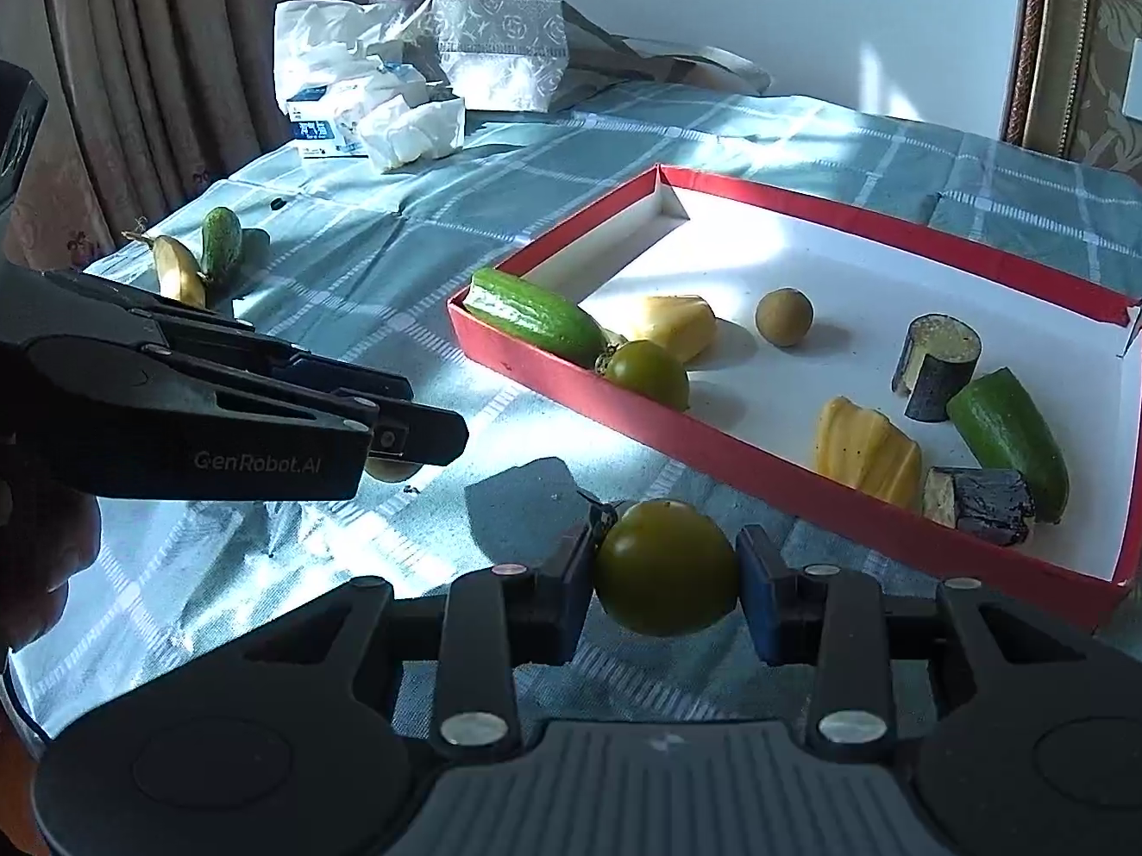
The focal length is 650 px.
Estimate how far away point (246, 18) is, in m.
0.836
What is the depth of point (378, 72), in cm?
53.7
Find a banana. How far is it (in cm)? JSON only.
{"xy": [178, 276], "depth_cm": 35.4}
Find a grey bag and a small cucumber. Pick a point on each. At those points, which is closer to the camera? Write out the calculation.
Grey bag: pixel (509, 54), depth: about 58.3 cm
Small cucumber: pixel (509, 303), depth: about 29.5 cm
Compare the depths: 29.5 < 58.3
Closer to the camera: small cucumber
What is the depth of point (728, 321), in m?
0.328
